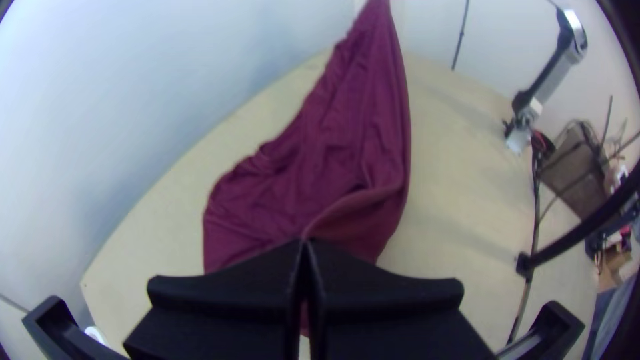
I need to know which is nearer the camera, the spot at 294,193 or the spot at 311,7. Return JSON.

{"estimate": "spot at 294,193"}

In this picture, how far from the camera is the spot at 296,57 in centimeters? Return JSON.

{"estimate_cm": 80.6}

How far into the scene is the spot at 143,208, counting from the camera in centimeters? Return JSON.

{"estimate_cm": 41.7}

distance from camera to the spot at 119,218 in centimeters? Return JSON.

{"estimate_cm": 49.6}

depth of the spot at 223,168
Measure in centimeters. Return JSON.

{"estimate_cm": 45.3}

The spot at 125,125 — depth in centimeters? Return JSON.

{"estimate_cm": 42.4}

